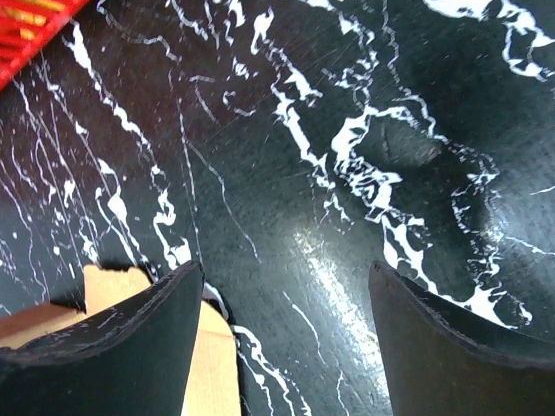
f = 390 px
Input: How far ahead along the tool axis is the basket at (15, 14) from the TCP?
Output: 0.164 metres ahead.
Input: Find the left/right offset of the basket relative to the tips of the gripper.
Output: For the basket: 0.163 metres to the left.
